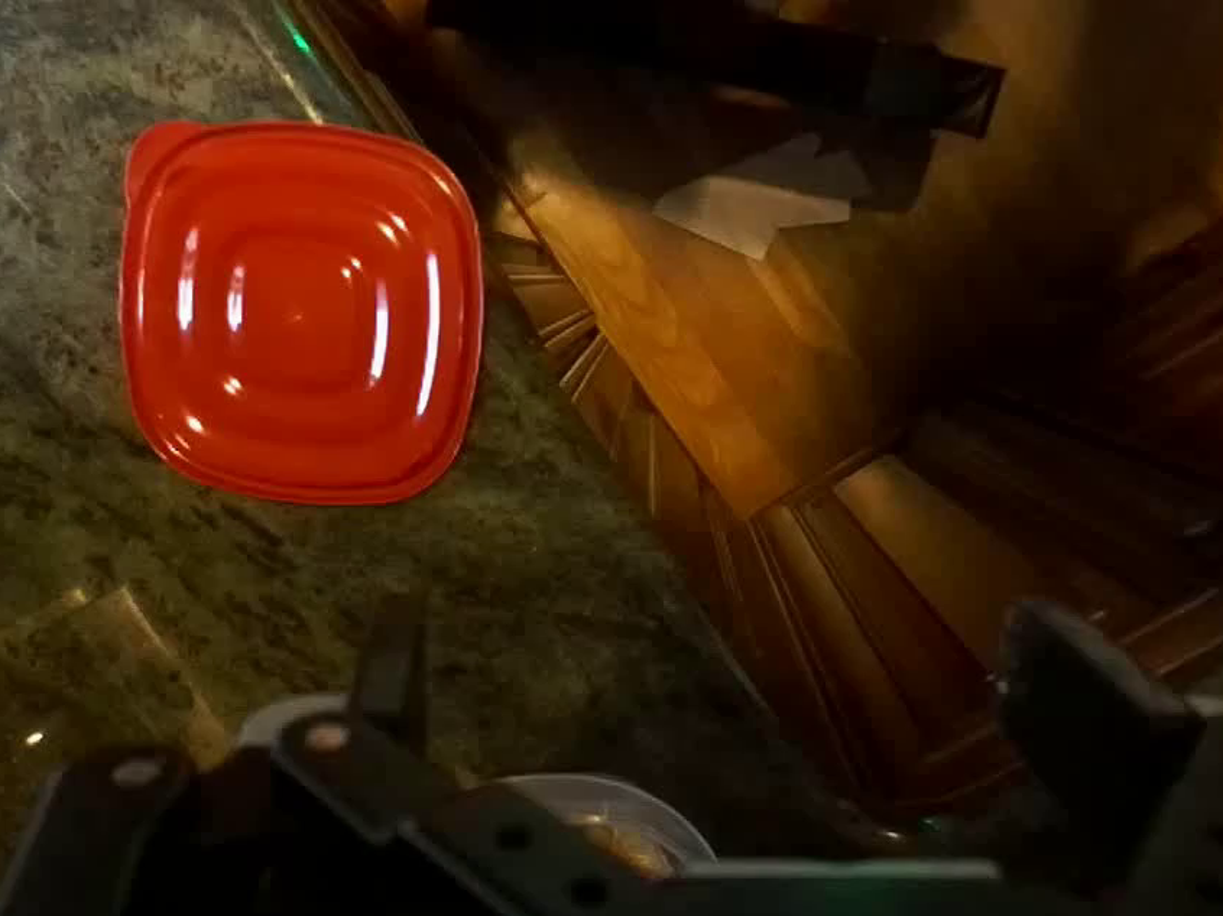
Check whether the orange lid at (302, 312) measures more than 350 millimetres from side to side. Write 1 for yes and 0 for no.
0
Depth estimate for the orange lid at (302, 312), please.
467 millimetres
